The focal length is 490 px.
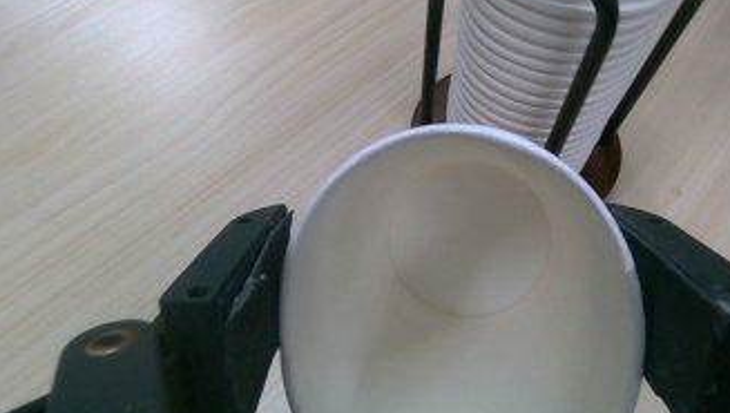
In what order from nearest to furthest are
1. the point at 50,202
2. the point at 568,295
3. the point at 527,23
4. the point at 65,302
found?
1. the point at 568,295
2. the point at 527,23
3. the point at 65,302
4. the point at 50,202

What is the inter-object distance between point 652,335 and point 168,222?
210mm

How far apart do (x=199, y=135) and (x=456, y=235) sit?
185 millimetres

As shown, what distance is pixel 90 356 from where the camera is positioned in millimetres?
64

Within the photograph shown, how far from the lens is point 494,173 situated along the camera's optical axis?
107 millimetres

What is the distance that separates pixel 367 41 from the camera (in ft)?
0.975

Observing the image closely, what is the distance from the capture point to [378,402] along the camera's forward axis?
94 millimetres

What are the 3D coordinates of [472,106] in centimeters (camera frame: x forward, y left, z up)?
(19.9, -4.5, 4.2)

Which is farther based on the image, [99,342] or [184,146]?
[184,146]

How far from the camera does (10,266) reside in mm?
222

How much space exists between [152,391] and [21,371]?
0.607 feet

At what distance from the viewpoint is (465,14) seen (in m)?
0.176

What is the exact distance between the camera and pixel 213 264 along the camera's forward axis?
0.076 metres

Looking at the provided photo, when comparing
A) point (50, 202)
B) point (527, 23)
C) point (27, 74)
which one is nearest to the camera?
point (527, 23)

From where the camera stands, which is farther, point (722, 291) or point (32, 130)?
point (32, 130)

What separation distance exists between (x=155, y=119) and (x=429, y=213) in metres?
0.203

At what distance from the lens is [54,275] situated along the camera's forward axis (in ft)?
0.720

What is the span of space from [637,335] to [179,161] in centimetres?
22.7

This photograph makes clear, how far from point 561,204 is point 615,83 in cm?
10.8

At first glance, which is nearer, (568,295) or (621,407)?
(621,407)

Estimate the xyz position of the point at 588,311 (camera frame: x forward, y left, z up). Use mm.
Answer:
(90, -43, -20)

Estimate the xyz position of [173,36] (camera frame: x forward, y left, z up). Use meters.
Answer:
(0.300, 0.115, 0.103)

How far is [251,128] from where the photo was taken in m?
0.261
